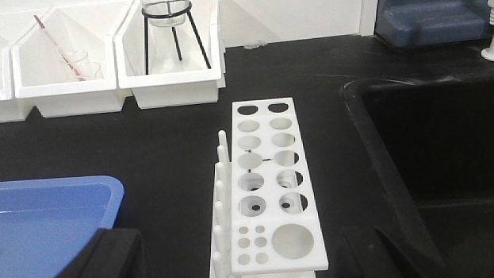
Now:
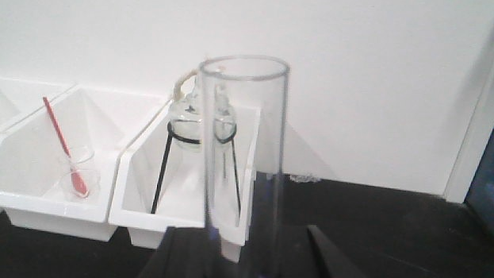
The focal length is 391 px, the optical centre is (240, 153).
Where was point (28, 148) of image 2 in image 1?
[37, 55]
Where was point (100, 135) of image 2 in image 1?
[84, 45]
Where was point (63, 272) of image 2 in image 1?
[97, 131]
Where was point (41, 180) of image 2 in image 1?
[54, 81]
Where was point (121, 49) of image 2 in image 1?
out of view
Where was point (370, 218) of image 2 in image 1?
[308, 58]
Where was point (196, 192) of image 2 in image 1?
[174, 70]
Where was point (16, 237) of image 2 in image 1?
[51, 123]
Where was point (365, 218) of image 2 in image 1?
[304, 59]
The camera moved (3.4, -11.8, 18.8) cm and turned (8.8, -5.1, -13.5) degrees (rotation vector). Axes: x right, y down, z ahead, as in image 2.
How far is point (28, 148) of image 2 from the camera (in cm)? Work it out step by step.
Same point in image 1: (37, 55)
Lens distortion: small
With the camera's turn undone = (37, 55) rotated by (-8.8, 5.1, 13.5) degrees = (104, 82)
Parallax in x = 104 - 28 = 76 px
Pixels from centre = 104 - 240 = -136 px
Depth = (focal length * move right - pixels from centre * move ahead) / parallax = (391 * 3.4 - (-136) * 18.8) / 76 = (1329.4 - (-2556.8)) / 76 = 3886.2 / 76 = 51.1 cm
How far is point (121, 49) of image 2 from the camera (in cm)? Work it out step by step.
Same point in image 1: out of view, so can't triangulate
Depth ~ 58.8 cm
